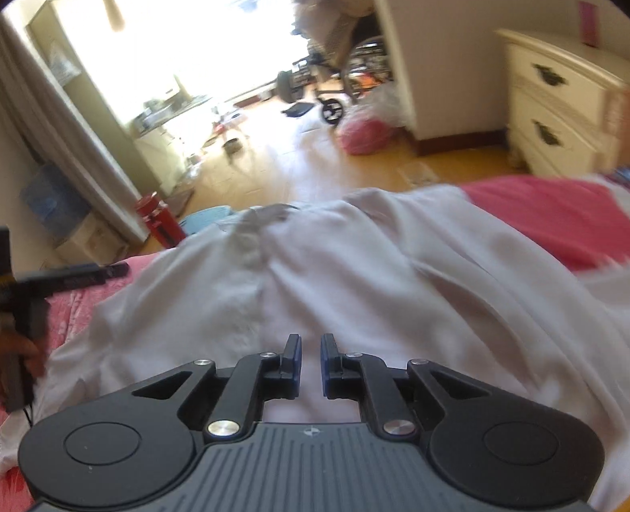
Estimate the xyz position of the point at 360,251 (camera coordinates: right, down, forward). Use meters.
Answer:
(0.039, -0.004, 0.254)

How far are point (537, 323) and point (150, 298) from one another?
0.365 meters

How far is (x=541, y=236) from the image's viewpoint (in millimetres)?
210

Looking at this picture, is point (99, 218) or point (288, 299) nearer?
point (288, 299)

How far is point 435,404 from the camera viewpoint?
0.064 meters

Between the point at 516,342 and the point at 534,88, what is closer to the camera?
the point at 516,342

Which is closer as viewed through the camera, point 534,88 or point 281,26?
point 534,88

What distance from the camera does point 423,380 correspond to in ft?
0.246

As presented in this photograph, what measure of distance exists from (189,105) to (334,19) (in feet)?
3.007

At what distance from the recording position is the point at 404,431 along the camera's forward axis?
0.054 meters

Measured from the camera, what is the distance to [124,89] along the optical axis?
1399 millimetres

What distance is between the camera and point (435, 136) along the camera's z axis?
3.654 ft

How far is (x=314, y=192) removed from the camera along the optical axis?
1.240 m

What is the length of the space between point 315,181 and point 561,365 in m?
1.246

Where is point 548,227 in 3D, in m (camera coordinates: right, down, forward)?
(0.217, -0.029, 0.217)

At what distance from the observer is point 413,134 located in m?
1.173

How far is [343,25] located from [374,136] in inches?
21.56

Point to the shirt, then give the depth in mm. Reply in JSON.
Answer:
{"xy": [355, 275], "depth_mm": 232}
